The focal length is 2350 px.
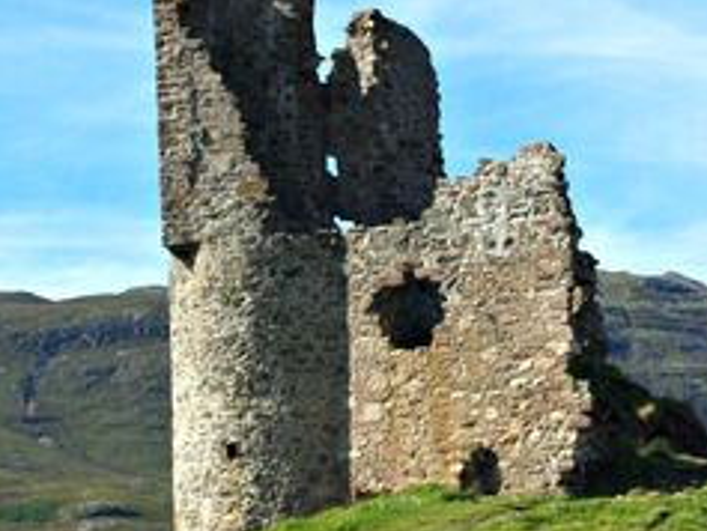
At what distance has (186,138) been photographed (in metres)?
46.8

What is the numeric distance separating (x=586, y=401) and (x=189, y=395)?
894 cm

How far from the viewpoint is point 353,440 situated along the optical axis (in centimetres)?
4543

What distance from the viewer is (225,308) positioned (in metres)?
46.1

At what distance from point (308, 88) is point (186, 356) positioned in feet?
21.2

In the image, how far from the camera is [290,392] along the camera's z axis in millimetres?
45523

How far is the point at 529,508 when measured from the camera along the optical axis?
131 feet

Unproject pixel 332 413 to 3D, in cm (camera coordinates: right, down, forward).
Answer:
(-40, 286, 4555)

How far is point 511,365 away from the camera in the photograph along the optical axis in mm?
42862

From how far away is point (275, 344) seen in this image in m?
45.7

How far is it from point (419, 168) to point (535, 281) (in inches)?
348

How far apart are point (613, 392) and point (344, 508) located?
18.0 feet

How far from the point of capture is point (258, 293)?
1804 inches

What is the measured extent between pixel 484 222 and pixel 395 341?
330cm

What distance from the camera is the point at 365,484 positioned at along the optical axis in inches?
1779

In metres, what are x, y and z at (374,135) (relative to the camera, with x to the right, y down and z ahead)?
(0.45, -2.76, 50.19)

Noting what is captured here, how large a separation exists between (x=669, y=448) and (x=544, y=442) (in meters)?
2.55

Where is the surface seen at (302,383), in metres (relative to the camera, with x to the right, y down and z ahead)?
(-0.98, 2.28, 45.52)
